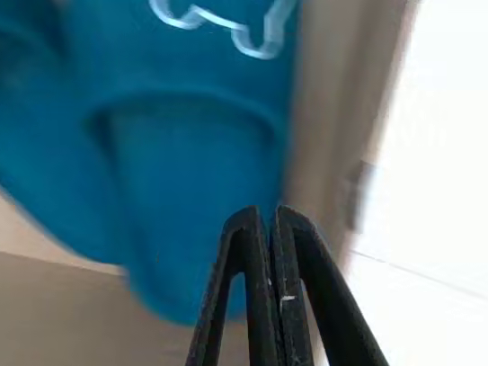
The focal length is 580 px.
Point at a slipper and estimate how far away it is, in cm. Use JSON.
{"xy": [182, 10], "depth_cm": 25.1}
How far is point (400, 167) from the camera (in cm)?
31.4
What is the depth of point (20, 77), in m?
0.313
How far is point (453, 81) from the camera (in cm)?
28.7
